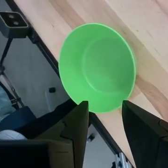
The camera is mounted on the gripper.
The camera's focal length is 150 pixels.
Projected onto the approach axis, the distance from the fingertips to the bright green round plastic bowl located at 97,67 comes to 5.7in.
